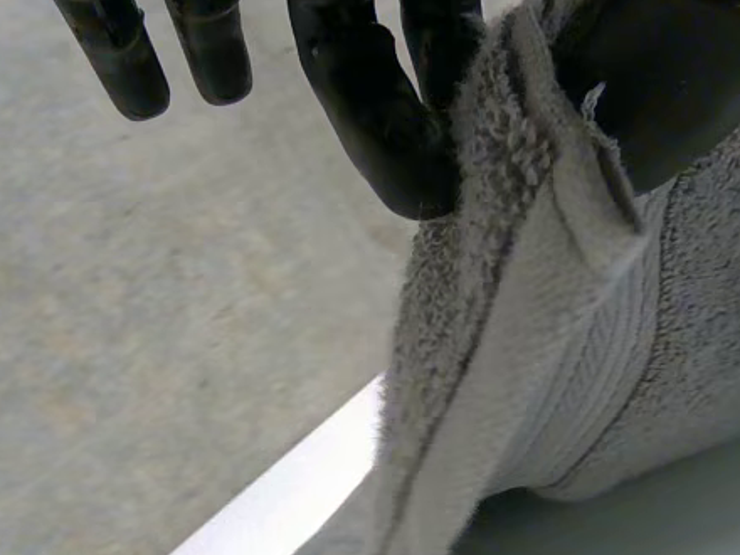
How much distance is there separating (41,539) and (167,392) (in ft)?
0.48

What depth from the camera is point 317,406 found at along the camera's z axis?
64.8 cm

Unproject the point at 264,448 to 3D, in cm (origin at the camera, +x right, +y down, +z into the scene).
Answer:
(-9.7, 16.0, 62.4)

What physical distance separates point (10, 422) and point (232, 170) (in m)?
0.28

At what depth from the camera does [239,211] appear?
636mm

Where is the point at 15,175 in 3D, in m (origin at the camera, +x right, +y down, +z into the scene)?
(-0.290, -0.084, 0.565)

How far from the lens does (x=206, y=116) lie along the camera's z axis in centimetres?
63.3

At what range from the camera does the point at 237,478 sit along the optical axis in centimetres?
61.1

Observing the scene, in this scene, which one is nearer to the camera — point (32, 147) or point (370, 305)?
point (32, 147)

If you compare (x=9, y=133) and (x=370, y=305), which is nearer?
(x=9, y=133)

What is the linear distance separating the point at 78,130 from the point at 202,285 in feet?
0.55

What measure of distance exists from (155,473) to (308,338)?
18.1 cm

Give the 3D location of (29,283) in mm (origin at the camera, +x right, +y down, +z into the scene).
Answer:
(-278, 5, 561)

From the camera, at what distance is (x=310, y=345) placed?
0.65 metres

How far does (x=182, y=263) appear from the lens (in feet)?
2.00

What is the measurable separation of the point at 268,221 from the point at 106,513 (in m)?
0.29

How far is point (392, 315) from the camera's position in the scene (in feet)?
2.26

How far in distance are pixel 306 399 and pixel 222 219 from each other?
0.19m

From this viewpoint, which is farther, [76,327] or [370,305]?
[370,305]

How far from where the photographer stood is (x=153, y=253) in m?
0.60

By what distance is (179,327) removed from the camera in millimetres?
605
